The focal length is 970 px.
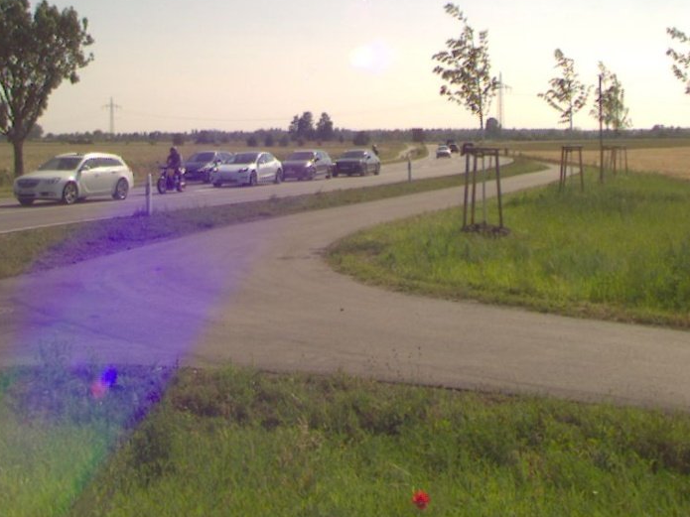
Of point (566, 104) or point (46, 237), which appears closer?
point (46, 237)

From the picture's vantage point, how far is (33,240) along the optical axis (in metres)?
16.8

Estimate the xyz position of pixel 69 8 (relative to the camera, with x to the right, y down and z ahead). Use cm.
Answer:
(-1413, -1232, 4806)

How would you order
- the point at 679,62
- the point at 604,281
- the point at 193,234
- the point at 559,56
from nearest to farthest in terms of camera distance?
the point at 604,281 < the point at 193,234 < the point at 559,56 < the point at 679,62

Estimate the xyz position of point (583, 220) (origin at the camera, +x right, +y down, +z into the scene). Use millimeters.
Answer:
(5985, -977, 25783)

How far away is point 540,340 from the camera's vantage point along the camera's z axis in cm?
977

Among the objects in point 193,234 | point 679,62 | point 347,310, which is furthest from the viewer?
point 679,62

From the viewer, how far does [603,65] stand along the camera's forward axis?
47.6 metres

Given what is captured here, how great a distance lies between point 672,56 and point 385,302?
2955 cm

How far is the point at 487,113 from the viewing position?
71.2ft

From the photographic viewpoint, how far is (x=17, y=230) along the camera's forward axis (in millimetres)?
19104

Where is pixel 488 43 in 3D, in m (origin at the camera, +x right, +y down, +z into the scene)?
(3.13, -4.57, 21.64)

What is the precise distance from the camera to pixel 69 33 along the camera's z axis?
4763cm

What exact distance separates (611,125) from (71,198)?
28890 mm

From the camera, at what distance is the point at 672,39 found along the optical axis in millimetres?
38271

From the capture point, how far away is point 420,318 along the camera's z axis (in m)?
10.8

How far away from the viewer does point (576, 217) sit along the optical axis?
2646 centimetres

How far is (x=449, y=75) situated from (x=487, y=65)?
38.5 inches

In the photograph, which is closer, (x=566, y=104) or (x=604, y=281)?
(x=604, y=281)

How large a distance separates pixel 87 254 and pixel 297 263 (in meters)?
3.57

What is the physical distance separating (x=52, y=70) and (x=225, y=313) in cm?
3915

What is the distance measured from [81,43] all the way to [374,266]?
36.7 metres

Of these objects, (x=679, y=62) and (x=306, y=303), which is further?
(x=679, y=62)
